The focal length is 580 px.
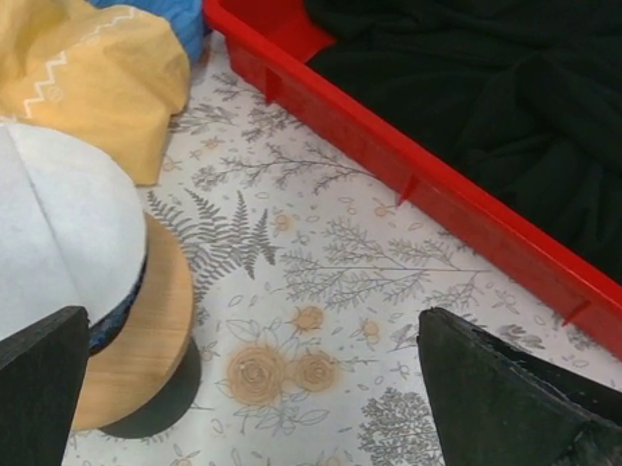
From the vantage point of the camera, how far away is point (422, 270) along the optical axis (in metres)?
0.447

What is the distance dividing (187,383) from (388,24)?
1.083 feet

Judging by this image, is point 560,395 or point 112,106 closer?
point 560,395

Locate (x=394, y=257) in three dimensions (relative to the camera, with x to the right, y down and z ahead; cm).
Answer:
(6.2, 1.9, 45.1)

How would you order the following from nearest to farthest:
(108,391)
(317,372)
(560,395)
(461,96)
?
(560,395) < (108,391) < (317,372) < (461,96)

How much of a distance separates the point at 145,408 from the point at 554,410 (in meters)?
0.314

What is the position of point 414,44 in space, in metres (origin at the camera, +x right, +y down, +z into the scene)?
(0.083, -0.155, 0.492)

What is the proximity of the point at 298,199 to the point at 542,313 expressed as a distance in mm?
199

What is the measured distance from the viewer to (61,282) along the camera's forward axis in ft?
0.886

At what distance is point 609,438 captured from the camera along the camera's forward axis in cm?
7.2

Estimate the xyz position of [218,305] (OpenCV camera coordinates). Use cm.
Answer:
(-6.9, 5.4, 42.4)

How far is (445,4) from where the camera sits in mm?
485

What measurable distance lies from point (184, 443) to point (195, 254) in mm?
140

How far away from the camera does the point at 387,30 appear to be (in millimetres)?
497

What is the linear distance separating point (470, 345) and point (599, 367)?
14.00 inches

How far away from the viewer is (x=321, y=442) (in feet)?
1.264

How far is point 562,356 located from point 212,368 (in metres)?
0.246

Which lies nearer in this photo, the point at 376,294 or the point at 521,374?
the point at 521,374

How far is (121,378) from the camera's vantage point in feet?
0.831

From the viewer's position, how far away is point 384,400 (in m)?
0.401

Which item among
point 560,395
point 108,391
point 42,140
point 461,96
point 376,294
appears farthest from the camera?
point 461,96

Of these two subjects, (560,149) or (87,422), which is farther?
(560,149)

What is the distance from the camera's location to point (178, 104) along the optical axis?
0.481 m
